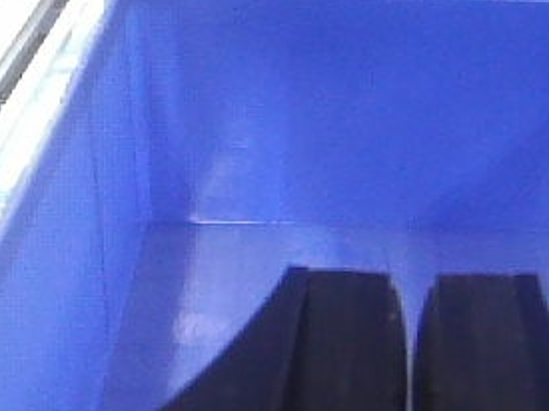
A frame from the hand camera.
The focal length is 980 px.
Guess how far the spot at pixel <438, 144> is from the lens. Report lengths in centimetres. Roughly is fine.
Approximately 63 centimetres
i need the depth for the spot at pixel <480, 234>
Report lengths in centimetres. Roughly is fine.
Approximately 66 centimetres
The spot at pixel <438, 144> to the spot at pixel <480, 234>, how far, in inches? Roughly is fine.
Approximately 3 inches
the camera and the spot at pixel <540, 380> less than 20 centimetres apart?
Yes
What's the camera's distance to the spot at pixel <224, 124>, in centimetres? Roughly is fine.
Approximately 63 centimetres
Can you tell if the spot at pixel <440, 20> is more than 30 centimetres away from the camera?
Yes
